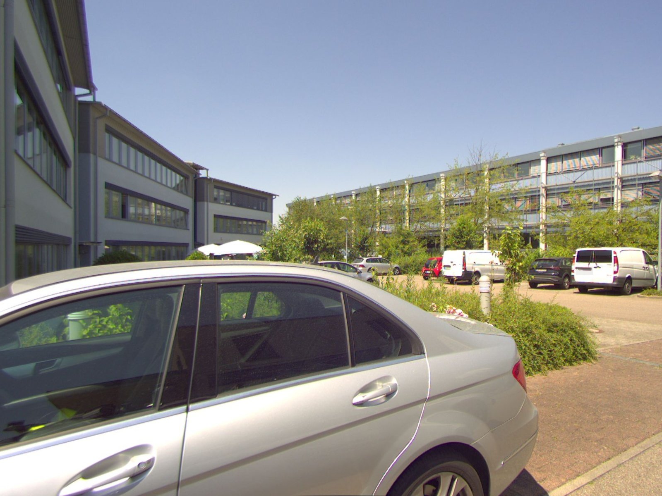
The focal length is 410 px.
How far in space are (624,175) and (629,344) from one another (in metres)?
29.7

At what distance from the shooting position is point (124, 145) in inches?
1062

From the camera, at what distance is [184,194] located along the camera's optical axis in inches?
1578

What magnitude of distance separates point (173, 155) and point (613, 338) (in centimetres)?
3418

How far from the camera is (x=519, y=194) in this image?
32.7 m

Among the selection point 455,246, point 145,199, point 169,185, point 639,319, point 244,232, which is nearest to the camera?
point 639,319

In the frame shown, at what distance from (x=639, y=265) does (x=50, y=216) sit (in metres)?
21.9

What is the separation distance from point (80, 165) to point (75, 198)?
167cm

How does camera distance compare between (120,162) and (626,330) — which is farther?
(120,162)

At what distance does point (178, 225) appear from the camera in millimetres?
38553

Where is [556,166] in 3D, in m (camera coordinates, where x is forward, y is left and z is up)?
(34.60, -19.61, 6.81)

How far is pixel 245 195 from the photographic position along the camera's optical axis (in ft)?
175

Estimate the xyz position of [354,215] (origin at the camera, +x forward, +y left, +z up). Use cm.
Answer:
(4462, -266, 340)

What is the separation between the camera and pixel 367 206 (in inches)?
1786

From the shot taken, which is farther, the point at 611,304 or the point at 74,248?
the point at 74,248

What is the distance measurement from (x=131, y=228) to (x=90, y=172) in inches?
240

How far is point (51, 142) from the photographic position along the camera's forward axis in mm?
14398

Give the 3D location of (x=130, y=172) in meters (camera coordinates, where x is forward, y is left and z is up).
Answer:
(27.64, 13.26, 4.81)

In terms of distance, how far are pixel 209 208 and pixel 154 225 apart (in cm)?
1459

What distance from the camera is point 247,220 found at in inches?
2123

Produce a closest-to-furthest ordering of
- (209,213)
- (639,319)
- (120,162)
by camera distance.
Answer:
1. (639,319)
2. (120,162)
3. (209,213)

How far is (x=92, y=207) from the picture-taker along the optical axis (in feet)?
74.0

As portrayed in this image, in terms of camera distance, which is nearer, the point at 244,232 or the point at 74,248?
the point at 74,248
